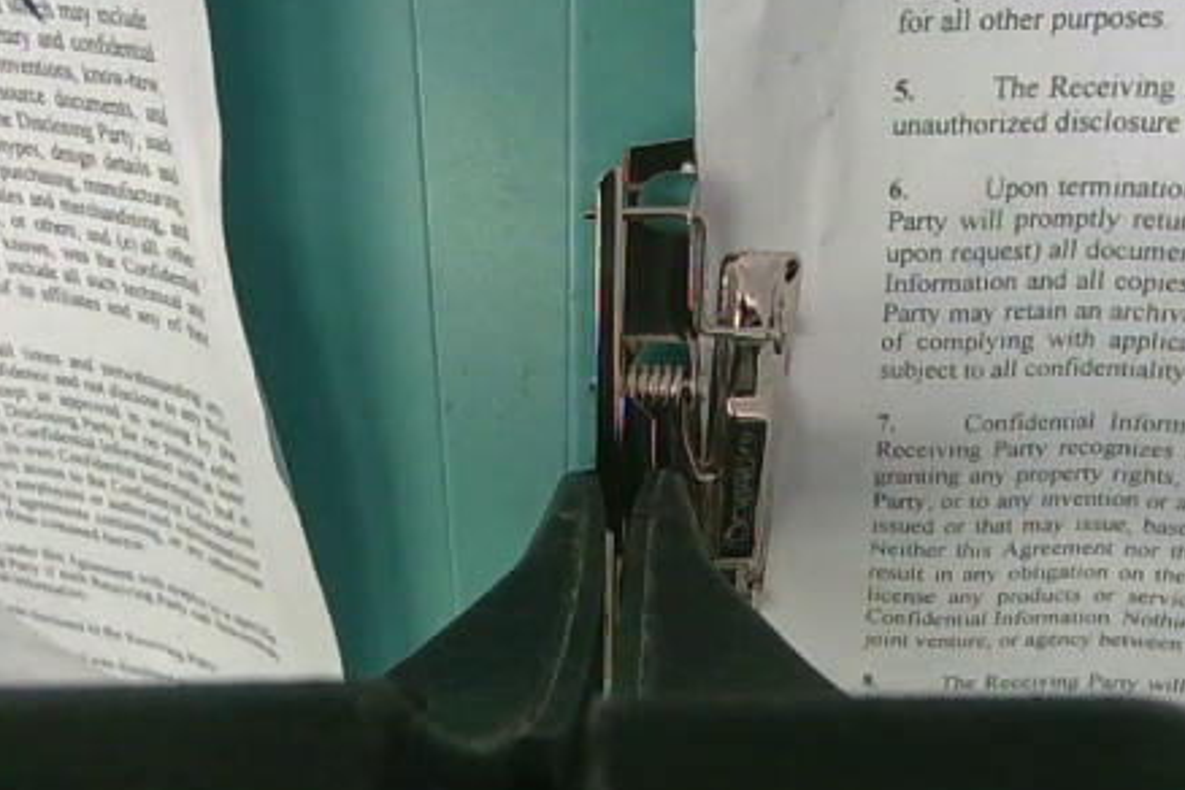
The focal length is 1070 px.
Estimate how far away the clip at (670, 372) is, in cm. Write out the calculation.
True size ≈ 2.7 cm
Edges: (598, 373), (784, 371)
Size in the image = √((784 − 598)² + (373 − 371)²) = 186 px
Depth = focal length × true size / size in the image = 1070 × 2.7 / 186 = 15.5 cm
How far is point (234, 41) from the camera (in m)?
0.157
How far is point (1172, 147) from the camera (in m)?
0.143
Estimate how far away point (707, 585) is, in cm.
10.2
